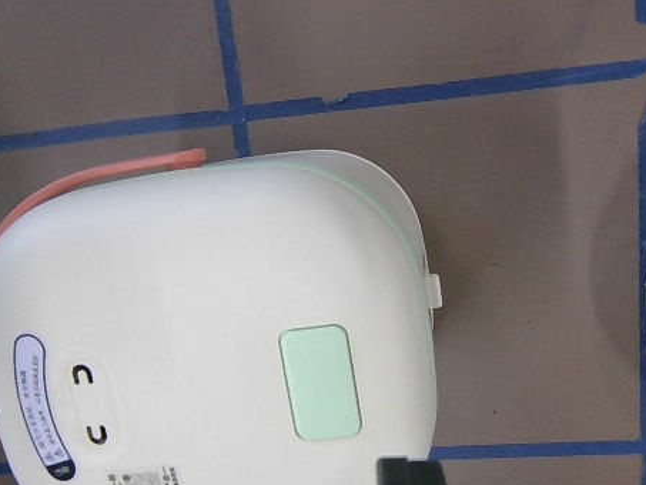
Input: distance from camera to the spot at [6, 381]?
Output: 27 cm
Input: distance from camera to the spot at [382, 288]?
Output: 24 cm
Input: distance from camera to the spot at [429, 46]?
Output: 39 cm
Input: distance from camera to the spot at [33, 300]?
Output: 26 cm
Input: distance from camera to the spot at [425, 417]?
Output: 26 cm
